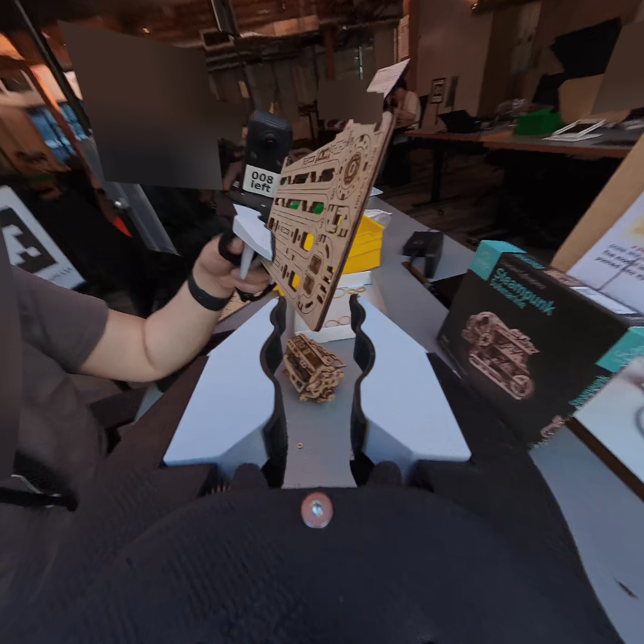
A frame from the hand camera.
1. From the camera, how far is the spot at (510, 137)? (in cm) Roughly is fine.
About 180 cm.
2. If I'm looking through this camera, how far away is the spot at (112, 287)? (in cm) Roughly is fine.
259 cm.
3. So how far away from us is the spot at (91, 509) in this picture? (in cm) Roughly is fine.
Around 5 cm.
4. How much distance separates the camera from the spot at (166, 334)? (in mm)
Depth: 422 mm.
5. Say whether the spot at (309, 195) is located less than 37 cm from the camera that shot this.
yes
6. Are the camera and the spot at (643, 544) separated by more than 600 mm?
no
